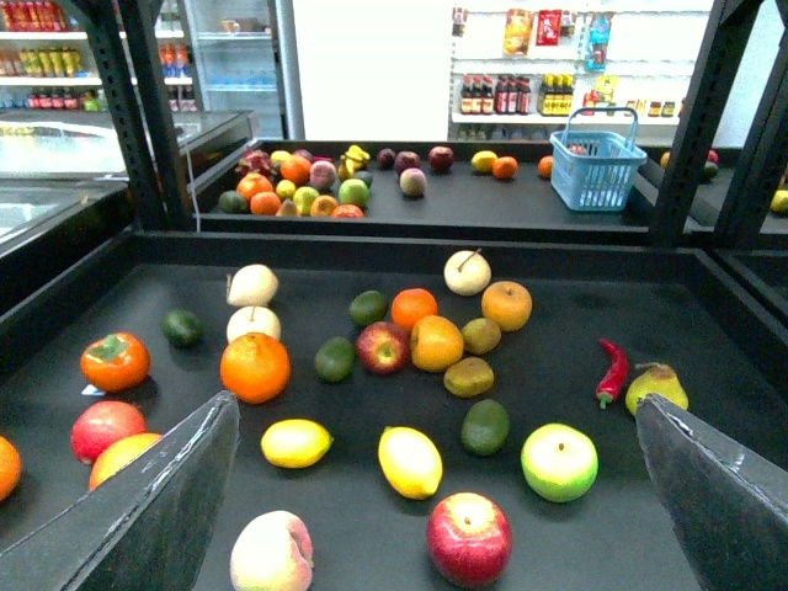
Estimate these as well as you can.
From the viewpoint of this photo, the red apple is seven hundred twenty-six millimetres away.
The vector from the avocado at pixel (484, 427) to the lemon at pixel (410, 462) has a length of one hundred eleven millimetres.
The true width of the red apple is seventy-six millimetres.
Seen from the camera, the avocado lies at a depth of six hundred one millimetres.
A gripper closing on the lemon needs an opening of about seventy-two millimetres.
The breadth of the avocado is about fifty-seven millimetres.
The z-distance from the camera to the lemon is five hundred forty-three millimetres.
